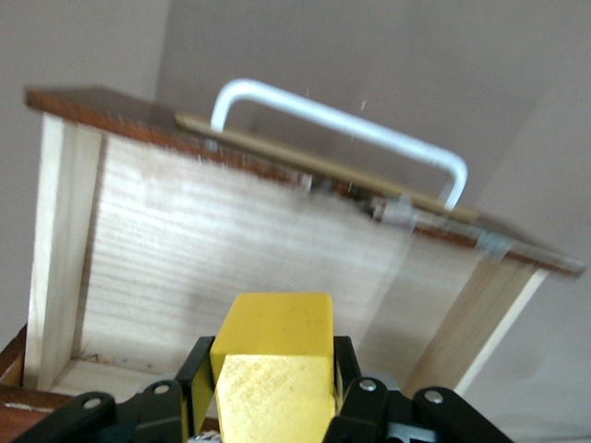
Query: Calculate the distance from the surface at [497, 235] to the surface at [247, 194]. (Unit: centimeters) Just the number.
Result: 16.2
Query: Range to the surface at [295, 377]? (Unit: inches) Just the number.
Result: 5.3
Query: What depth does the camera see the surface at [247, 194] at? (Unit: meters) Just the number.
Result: 0.255
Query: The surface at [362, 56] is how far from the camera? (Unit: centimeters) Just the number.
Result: 32.5
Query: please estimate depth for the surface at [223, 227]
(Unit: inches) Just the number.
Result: 10.4
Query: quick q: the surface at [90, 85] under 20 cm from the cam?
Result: No.
